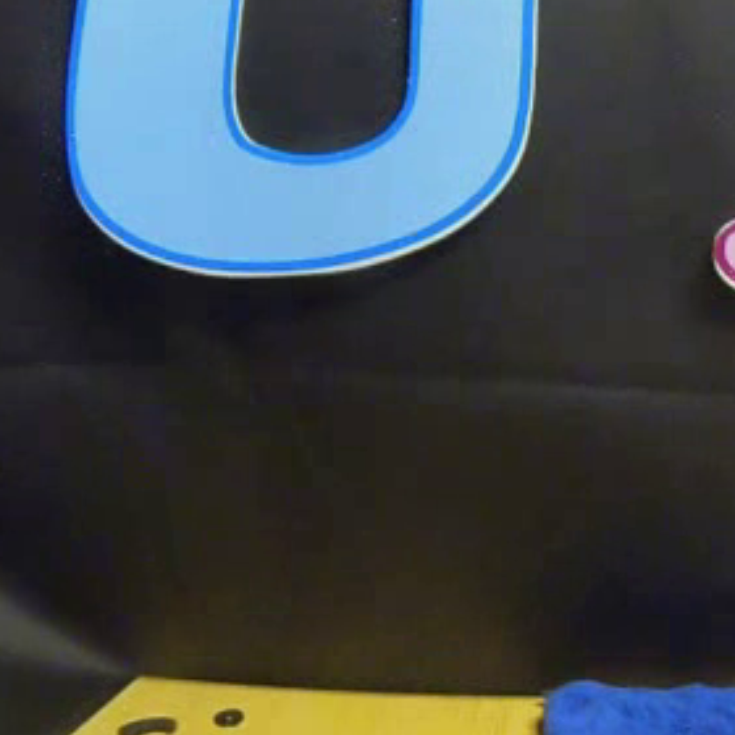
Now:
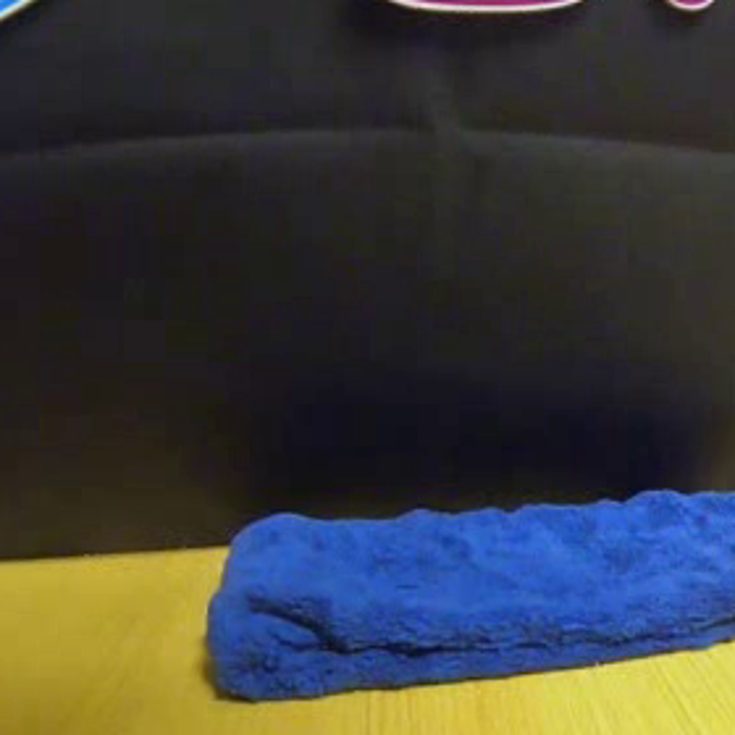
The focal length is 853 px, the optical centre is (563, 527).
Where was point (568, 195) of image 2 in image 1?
out of view
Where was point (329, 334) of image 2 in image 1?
[652, 545]
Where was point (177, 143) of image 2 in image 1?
[550, 383]
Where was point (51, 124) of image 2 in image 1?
[440, 352]
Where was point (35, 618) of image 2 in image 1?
out of view
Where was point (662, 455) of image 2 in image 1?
out of view
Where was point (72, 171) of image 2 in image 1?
[456, 394]
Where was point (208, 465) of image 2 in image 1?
[533, 635]
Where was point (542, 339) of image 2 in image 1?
out of view
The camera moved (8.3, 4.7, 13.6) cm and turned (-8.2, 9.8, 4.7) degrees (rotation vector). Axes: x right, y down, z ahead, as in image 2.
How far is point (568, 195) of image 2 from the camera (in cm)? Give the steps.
In image 1: out of view, so can't triangulate
Depth ≈ 41.1 cm
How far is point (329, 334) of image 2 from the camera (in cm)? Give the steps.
In image 1: (652, 545)
Lens distortion: too large to triangulate
Depth ≈ 42.7 cm
